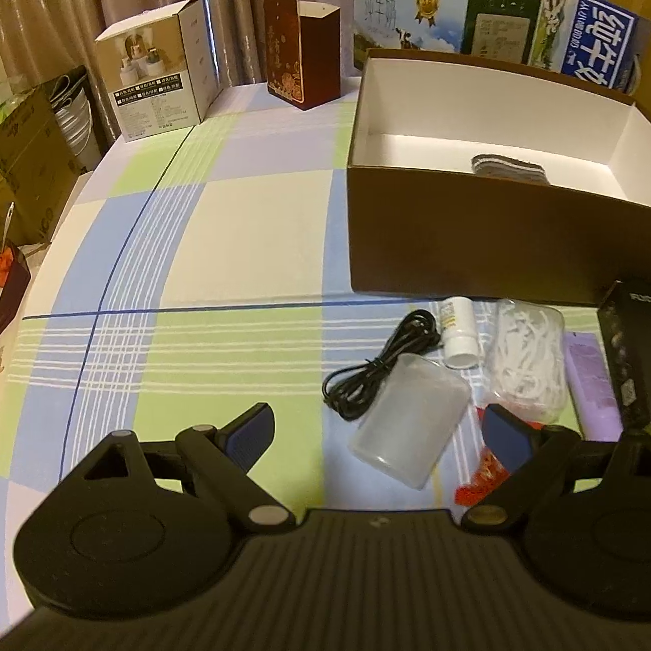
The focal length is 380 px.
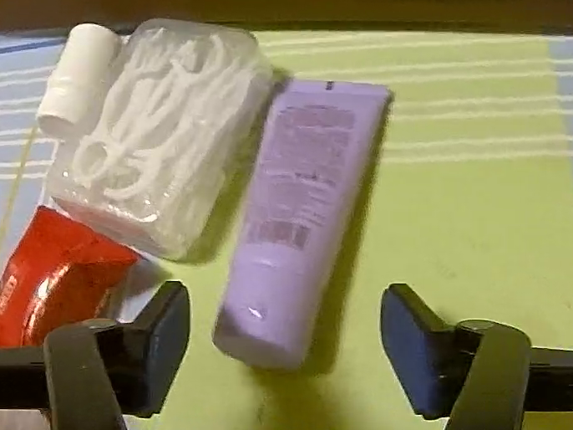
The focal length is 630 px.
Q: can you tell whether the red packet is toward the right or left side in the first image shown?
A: right
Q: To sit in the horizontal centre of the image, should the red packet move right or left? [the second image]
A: right
